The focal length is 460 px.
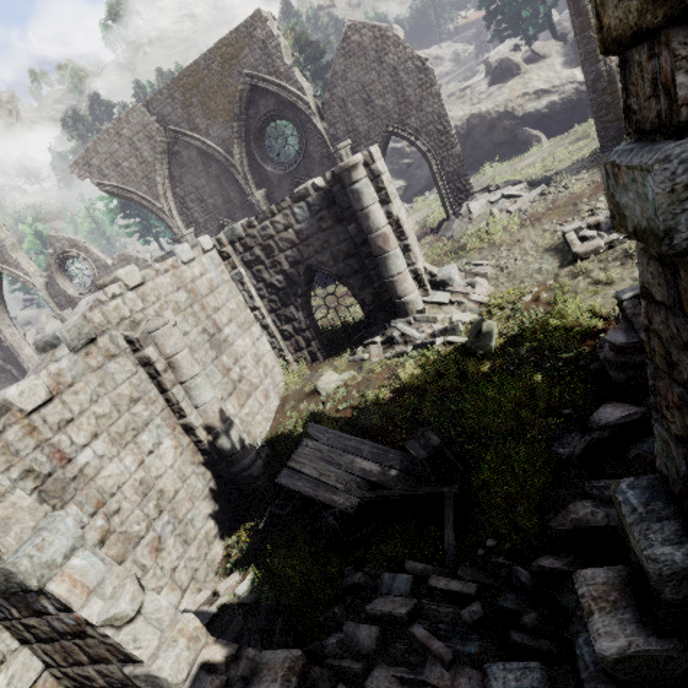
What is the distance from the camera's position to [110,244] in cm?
6489

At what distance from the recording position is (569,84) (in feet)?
86.2

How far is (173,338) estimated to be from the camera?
31.2 feet

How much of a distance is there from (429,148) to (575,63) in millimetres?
16570

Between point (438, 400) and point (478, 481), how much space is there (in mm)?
2692

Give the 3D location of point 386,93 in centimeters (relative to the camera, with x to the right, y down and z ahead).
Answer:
(140, -859, 1702)

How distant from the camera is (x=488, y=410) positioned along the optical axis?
28.2 feet

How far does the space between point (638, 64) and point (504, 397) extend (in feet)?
21.3

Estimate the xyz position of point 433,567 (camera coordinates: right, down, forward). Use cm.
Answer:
(133, 333, 669)

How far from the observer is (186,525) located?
8.79 m

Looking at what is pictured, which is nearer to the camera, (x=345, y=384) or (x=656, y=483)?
(x=656, y=483)

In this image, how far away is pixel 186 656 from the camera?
538 centimetres

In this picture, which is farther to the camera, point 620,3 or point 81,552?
point 81,552

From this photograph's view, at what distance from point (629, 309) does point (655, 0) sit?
22.5 ft

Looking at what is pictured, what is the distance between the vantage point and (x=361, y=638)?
590 cm

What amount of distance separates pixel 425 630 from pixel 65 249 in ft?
75.3

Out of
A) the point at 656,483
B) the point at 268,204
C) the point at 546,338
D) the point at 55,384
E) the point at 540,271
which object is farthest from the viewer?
the point at 268,204

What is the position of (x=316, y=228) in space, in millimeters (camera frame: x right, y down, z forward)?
(-776, -3069, 12814)

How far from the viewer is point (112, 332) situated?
8828 millimetres

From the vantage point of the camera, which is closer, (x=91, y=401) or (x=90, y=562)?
(x=90, y=562)

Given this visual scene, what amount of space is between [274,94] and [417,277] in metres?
10.3

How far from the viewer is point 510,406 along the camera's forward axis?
8405 millimetres

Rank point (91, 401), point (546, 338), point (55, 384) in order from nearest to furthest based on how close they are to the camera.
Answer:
point (55, 384) → point (91, 401) → point (546, 338)
